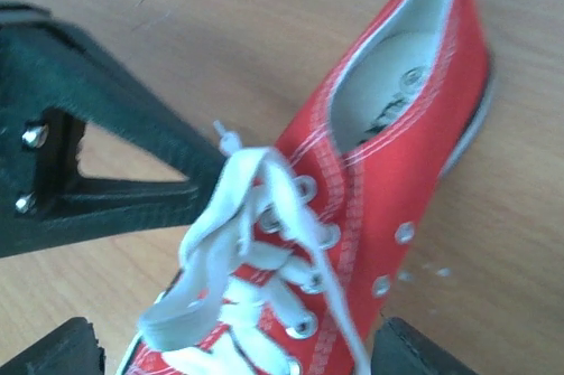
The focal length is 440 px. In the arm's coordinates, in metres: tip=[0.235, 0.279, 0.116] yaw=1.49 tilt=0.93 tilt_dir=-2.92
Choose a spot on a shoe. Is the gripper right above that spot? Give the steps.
Shoe: at (247, 361)
Where the gripper would land: (300, 357)
Error right in the picture ~ -0.019 m
Error up in the picture ~ -0.002 m
Picture right, in the arm's axes = (cos(yaw), sin(yaw)) = (cos(1.49), sin(1.49)) = (0.081, 0.997)
Picture up, in the arm's axes = (-sin(yaw), cos(yaw)) = (-0.997, 0.081)
Move = error right * picture right + error up * picture up = -0.019 * (0.081, 0.997) + (-0.002) * (-0.997, 0.081) = (0.000, -0.019) m
Goal = tip + move = (0.235, 0.279) + (0.000, -0.019) = (0.235, 0.260) m
Distance to move = sqrt(0.000**2 + (-0.019)**2) = 0.019 m
Lined up (within 0.02 m)? 0.019 < 0.02, so yes
